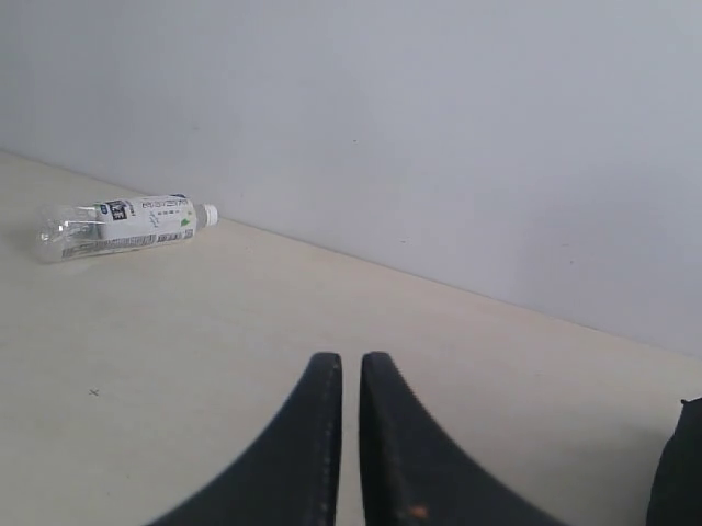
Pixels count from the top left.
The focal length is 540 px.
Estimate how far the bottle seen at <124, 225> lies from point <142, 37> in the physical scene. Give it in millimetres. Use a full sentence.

The real-world distance between point <142, 37> and the bottle seen at <124, 225> is approximately 255 mm.

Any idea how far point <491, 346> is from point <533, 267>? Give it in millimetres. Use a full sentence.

Measured in 3D, the distance from point <491, 346> to point <533, 267> is 129 mm.

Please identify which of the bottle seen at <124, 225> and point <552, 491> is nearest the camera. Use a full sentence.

Depth-wise, of the bottle seen at <124, 225> and point <552, 491>, the nearer is point <552, 491>.

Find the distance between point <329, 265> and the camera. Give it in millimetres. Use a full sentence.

The z-distance from the camera to point <329, 265> is 726 mm.

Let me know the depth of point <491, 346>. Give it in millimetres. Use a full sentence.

The distance between the lens and point <491, 346> is 623 mm.

